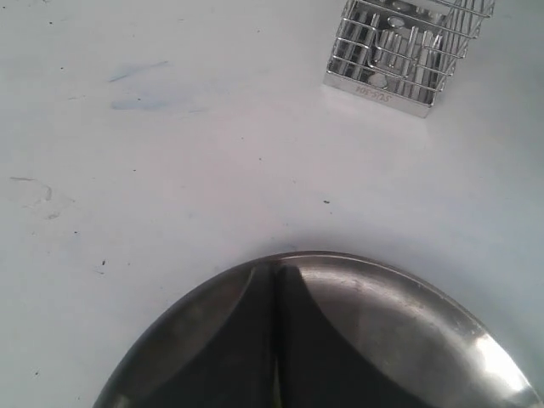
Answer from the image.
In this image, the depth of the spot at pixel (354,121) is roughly 360 mm.
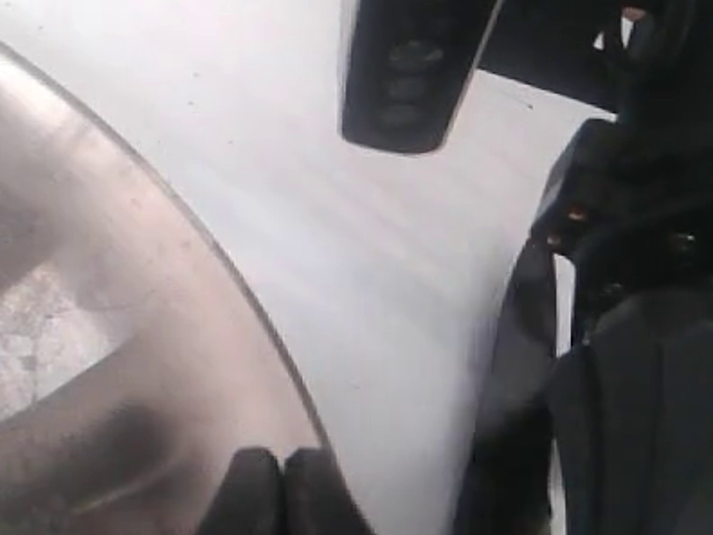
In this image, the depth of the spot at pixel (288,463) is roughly 109 mm.
